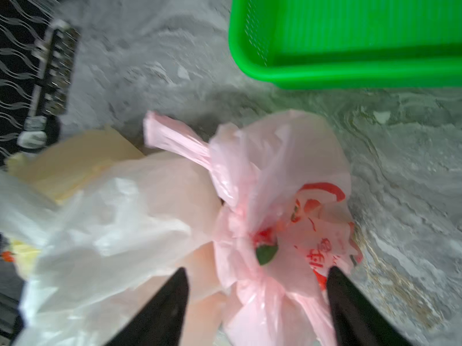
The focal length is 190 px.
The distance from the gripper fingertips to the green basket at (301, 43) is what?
34.3 cm
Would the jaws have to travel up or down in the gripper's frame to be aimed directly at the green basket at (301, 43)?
up
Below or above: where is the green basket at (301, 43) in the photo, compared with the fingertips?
above
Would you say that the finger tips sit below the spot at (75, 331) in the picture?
no
